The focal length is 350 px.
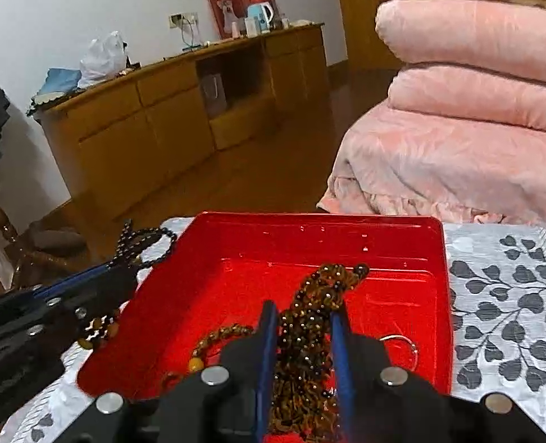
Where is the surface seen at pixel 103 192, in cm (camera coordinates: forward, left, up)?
(147.3, 79.6, 13.9)

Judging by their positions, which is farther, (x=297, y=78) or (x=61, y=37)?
(x=297, y=78)

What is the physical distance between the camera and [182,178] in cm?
183.8

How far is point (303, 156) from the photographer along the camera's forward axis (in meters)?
1.797

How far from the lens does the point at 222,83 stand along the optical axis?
1.908 m

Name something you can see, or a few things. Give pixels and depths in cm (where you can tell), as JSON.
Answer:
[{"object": "thin silver ring", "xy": [396, 341]}, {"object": "grey leaf-patterned cloth", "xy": [528, 309], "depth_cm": 24.0}]

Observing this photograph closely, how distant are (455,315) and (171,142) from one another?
1667 mm

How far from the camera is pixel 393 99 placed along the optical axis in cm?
85.1

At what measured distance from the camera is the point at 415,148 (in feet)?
2.253

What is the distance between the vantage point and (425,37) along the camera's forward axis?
69.1 centimetres

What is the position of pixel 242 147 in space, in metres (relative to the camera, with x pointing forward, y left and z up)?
(2.049, 0.184, 0.444)

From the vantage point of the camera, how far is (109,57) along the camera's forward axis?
1.412 metres

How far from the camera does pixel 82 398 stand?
26.1 centimetres

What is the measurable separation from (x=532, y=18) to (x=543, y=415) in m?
0.811

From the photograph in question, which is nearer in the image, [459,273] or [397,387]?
[397,387]

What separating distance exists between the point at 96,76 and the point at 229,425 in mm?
1744

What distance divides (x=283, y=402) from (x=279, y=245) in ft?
0.814

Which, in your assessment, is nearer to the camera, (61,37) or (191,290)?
(191,290)
